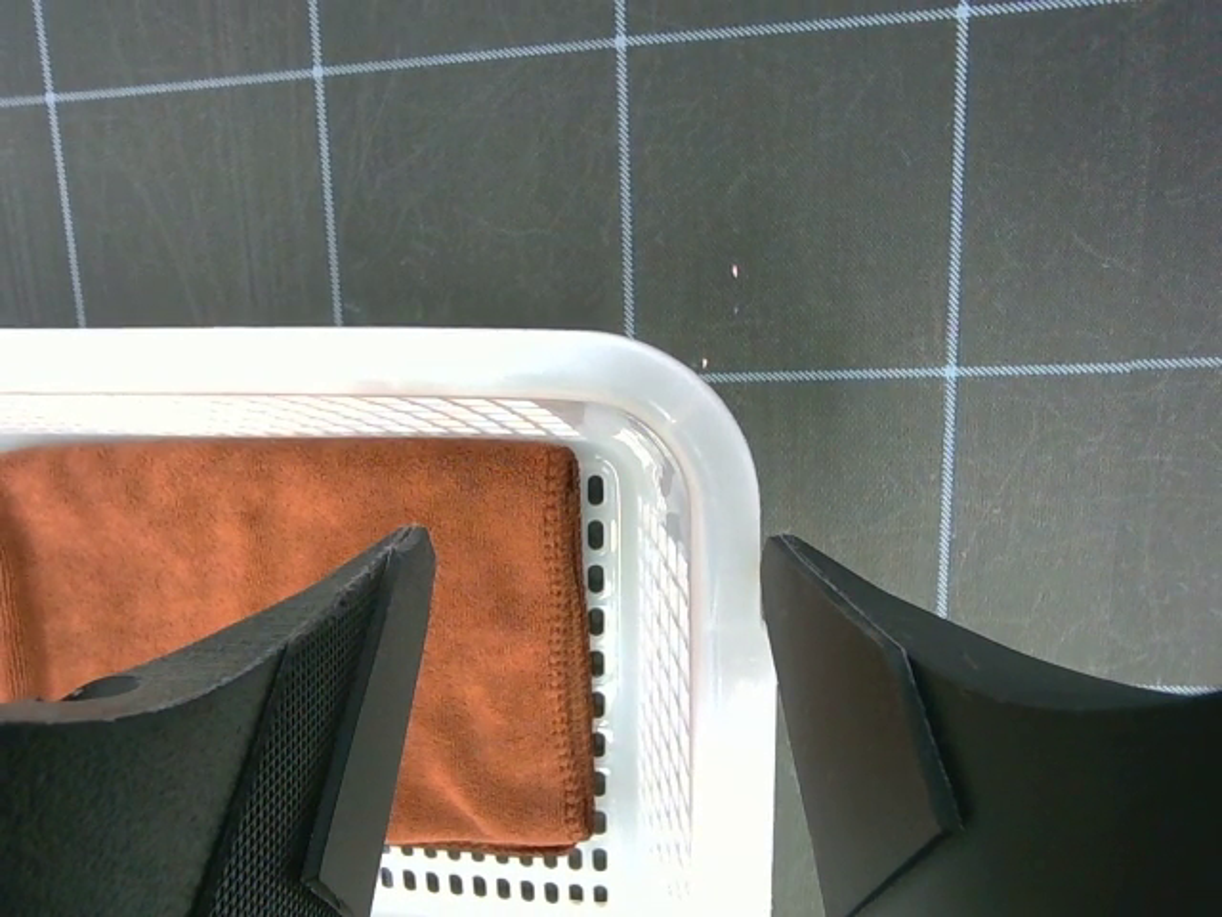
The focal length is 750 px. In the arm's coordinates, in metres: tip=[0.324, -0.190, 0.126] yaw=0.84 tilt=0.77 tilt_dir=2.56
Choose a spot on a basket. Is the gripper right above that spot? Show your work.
Basket: pixel (711, 868)
Spot straight below the gripper: (642, 480)
Gap right in the image ≈ 0.024 m
Gap up in the image ≈ -0.074 m
Image right, in the arm's axes = (cos(yaw), sin(yaw)) = (cos(0.84), sin(0.84)) = (0.667, 0.745)
Image up, in the arm's axes = (-sin(yaw), cos(yaw)) = (-0.745, 0.667)
Move = gap right * image right + gap up * image up = 0.024 * (0.667, 0.745) + (-0.074) * (-0.745, 0.667) = (0.071, -0.031) m
Target = tip + move = (0.324, -0.190) + (0.071, -0.031) = (0.395, -0.221) m
Length of the move = sqrt(0.071^2 + (-0.031)^2) = 0.077 m
Lined up (within 0.02 m)? 0.077 >= 0.02, so no
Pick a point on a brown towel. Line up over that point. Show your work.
Brown towel: pixel (138, 545)
Spot straight below the gripper: (642, 480)
Gap right in the image ≈ -0.178 m
Gap up in the image ≈ -0.025 m
Image right, in the arm's axes = (cos(yaw), sin(yaw)) = (cos(0.84), sin(0.84)) = (0.667, 0.745)
Image up, in the arm's axes = (-sin(yaw), cos(yaw)) = (-0.745, 0.667)
Move = gap right * image right + gap up * image up = -0.178 * (0.667, 0.745) + (-0.025) * (-0.745, 0.667) = (-0.100, -0.149) m
Target = tip + move = (0.324, -0.190) + (-0.100, -0.149) = (0.224, -0.339) m
Length of the move = sqrt((-0.100)^2 + (-0.149)^2) = 0.179 m
Lined up to begin with (within 0.02 m)? 0.179 >= 0.02, so no
